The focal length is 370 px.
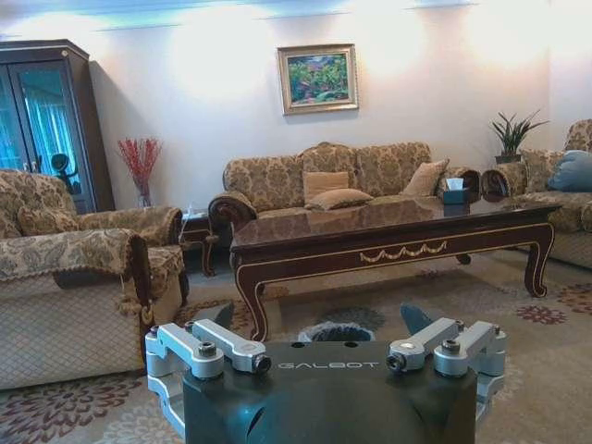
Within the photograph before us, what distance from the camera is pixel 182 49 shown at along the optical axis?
3.530m

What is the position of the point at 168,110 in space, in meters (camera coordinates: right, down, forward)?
(-1.274, -1.156, 3.595)

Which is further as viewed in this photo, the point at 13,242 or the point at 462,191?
the point at 462,191

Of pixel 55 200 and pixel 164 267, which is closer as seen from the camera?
pixel 164 267

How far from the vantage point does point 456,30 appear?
3.819m

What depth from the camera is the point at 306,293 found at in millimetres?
2434

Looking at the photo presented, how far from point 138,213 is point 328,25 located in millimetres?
2730

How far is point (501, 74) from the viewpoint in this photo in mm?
3940

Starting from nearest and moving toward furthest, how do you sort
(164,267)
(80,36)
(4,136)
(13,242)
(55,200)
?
(13,242) < (164,267) < (55,200) < (4,136) < (80,36)

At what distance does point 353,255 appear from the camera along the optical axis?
70.69 inches

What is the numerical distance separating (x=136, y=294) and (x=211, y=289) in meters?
1.176

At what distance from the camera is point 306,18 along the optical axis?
3627 millimetres

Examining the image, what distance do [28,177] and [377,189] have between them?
109.54 inches

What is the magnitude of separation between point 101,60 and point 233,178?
5.602ft

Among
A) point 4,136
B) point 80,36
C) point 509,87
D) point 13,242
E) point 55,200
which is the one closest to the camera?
point 13,242

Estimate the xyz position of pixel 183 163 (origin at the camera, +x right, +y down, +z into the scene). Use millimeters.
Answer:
(-1151, -646, 3680)

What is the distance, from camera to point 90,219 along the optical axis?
2.268 metres

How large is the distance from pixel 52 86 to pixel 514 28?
15.139 feet

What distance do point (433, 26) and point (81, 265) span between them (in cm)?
399.8

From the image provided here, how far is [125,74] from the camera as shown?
3501 mm

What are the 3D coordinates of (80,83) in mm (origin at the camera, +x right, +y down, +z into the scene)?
(-1929, -1279, 3218)

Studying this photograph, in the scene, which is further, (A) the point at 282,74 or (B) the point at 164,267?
(A) the point at 282,74

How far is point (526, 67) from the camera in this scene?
3961 millimetres
